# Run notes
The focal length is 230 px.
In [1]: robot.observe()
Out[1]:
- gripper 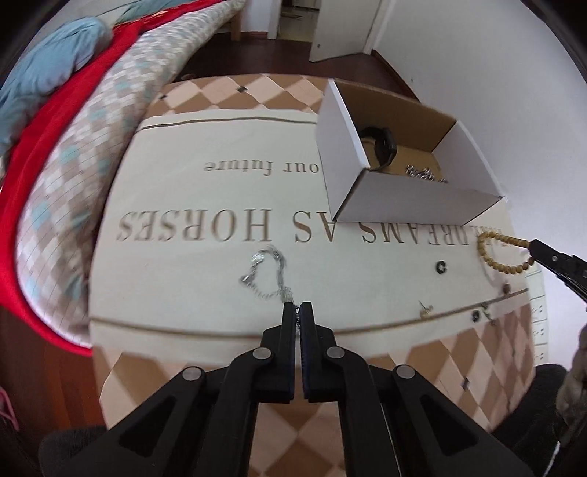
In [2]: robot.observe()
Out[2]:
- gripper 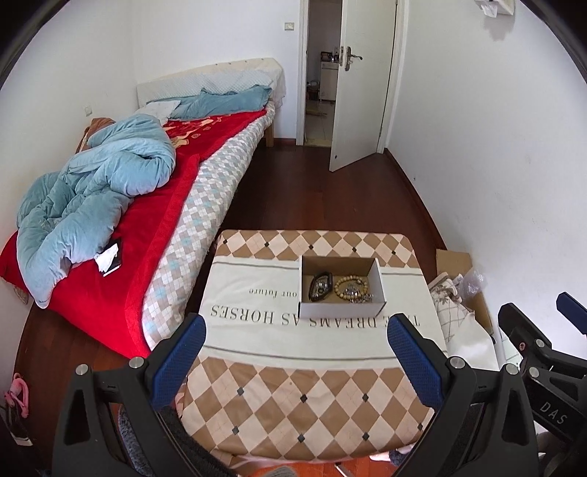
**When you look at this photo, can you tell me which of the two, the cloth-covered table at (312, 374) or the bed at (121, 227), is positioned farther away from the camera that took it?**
the bed

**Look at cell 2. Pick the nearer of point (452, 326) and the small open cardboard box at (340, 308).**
the small open cardboard box at (340, 308)

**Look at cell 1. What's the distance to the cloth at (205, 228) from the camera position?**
about 17.6 cm

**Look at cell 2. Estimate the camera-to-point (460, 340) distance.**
about 64.5 cm

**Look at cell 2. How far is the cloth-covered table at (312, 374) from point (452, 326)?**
about 65.7 cm

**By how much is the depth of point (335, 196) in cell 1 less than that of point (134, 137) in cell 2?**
57.1 cm

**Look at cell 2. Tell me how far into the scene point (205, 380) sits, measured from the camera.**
about 37.2 cm

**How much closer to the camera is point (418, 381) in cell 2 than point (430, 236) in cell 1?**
13.7 cm

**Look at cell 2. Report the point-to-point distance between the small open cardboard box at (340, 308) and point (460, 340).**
about 62.9 cm

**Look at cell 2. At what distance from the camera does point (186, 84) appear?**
about 157.8 cm

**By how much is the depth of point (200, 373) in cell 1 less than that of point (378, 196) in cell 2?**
155.5 cm

